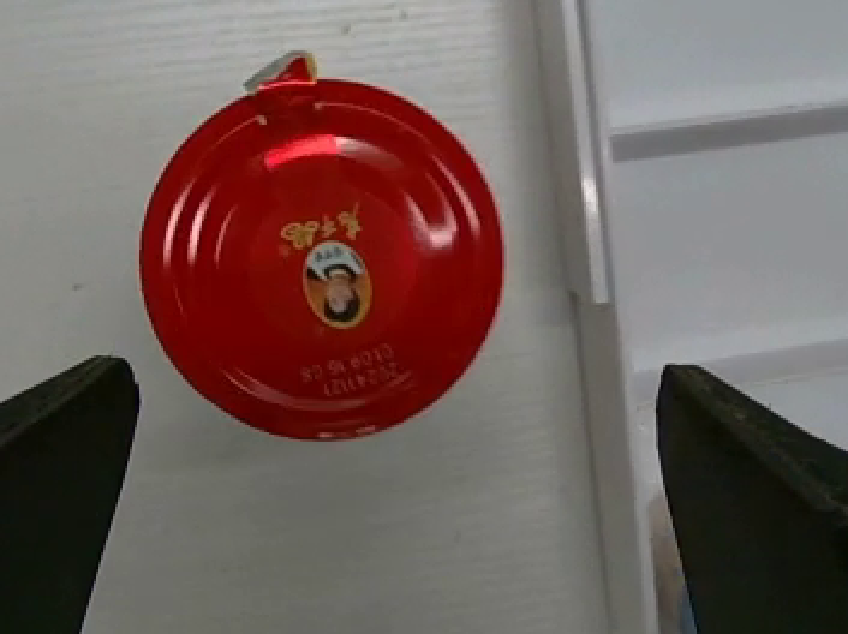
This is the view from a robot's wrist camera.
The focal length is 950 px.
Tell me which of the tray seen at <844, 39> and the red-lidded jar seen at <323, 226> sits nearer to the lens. The red-lidded jar.
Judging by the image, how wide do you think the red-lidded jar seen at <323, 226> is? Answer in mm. 64 mm.
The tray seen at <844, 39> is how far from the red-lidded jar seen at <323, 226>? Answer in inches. 8.8 in.
